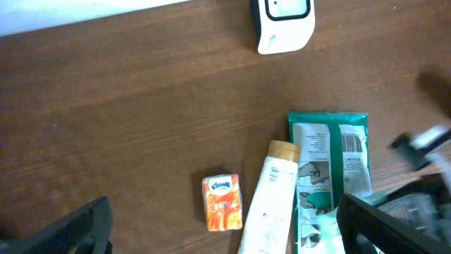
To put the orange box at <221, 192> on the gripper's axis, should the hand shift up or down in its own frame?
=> down
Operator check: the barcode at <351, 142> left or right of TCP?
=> right
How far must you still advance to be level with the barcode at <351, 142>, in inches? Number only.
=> 10.1
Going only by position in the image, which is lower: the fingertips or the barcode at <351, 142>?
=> the fingertips
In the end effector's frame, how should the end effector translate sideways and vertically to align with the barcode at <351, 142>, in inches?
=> 8.1 right, then 4.5 down
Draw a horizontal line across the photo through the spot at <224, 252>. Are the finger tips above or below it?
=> above
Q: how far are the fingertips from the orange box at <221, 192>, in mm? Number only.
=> 249
